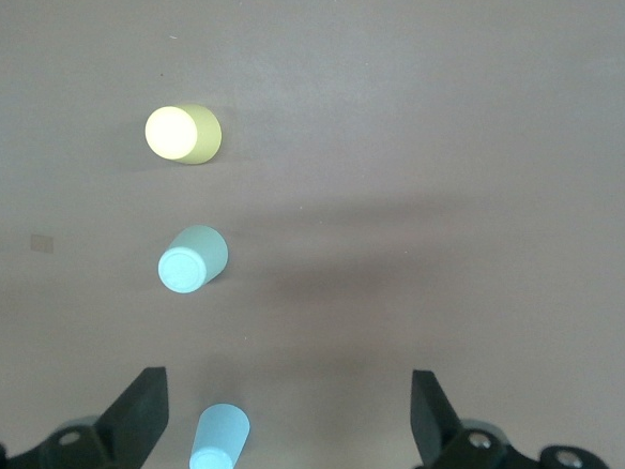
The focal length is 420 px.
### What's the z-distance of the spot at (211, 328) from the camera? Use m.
0.588 metres

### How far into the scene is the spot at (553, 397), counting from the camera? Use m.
0.609 metres

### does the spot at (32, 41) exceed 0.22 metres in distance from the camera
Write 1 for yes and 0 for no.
1

